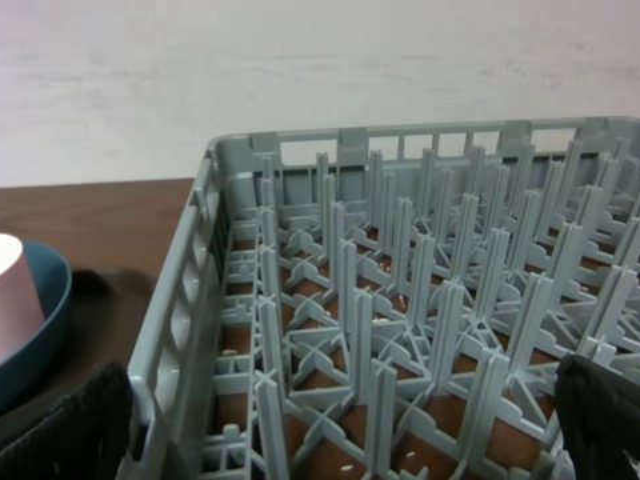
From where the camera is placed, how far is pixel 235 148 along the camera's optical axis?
17.83 inches

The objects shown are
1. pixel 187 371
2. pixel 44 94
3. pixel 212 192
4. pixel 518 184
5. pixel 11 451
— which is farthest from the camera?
pixel 44 94

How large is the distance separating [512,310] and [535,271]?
78 millimetres

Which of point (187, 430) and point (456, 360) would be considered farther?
point (456, 360)

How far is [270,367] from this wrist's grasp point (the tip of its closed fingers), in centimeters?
16.4

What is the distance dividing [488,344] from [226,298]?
20.6 cm

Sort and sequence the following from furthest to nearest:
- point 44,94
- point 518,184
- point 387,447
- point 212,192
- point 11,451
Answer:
point 44,94, point 518,184, point 212,192, point 387,447, point 11,451

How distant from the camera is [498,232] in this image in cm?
28.7

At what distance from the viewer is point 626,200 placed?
1.531 ft

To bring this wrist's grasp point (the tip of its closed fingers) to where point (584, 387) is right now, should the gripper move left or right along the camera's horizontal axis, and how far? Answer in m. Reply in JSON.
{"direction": "right", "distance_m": 0.050}

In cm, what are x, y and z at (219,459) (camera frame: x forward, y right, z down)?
(24.1, -5.6, 12.1)

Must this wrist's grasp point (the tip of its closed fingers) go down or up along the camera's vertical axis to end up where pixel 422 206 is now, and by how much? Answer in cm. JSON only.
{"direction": "up", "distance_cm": 7.1}

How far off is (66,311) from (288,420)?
177 millimetres

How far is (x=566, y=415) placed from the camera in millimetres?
91

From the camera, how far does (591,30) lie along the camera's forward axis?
541 millimetres

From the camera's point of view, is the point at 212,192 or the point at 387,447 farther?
the point at 212,192

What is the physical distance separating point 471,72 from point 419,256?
374 mm

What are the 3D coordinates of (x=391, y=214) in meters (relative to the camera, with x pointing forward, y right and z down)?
(0.422, 0.070, -0.025)

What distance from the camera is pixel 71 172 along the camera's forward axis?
594 millimetres

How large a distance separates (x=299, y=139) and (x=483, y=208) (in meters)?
0.202

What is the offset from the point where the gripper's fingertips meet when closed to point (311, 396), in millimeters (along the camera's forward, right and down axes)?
(176, -8, 64)

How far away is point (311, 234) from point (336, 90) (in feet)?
0.734

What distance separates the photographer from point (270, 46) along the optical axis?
52.8cm

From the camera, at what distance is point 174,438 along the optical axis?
20.6 cm

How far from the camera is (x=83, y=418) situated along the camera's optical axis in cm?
8.0

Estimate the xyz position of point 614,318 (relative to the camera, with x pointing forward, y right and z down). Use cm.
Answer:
(29.9, 20.9, 5.5)

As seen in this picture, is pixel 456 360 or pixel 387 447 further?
pixel 456 360
